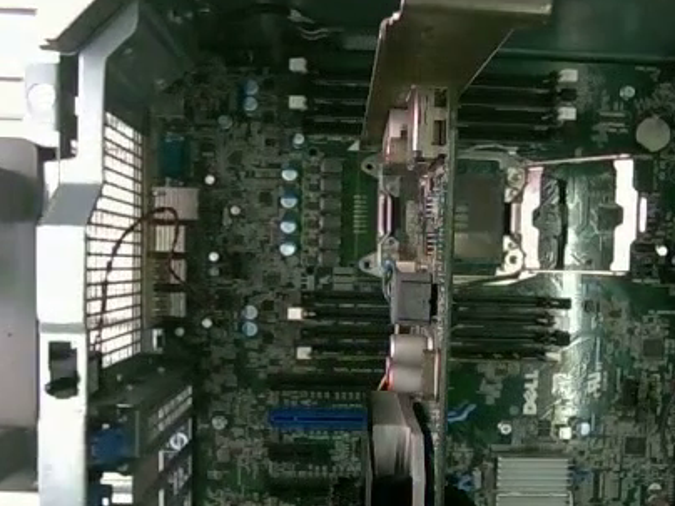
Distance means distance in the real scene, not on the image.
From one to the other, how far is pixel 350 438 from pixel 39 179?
0.236m

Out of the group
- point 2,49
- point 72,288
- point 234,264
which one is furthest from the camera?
point 2,49

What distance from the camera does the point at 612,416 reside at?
1.216 feet

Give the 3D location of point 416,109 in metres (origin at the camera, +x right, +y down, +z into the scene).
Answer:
(0.017, -0.030, 0.140)

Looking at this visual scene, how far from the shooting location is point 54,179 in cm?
39.8

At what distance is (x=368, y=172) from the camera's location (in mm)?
373

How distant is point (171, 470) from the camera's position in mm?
325

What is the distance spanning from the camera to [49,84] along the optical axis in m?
0.244

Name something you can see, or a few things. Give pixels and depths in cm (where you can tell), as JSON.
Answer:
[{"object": "gpu", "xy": [406, 331]}, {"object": "green motherboard", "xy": [249, 231], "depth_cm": 37.6}]

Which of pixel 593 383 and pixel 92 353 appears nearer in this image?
pixel 92 353

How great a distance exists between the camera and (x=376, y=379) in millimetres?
371

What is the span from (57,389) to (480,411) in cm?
23.6

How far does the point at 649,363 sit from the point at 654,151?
0.122m

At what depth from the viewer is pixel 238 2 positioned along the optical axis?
1.027 feet

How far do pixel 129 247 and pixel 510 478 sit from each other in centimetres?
24.3

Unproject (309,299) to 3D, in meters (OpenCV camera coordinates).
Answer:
(-0.015, 0.027, 0.370)

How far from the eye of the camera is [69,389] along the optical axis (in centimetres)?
22.5

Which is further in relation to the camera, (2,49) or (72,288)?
(2,49)
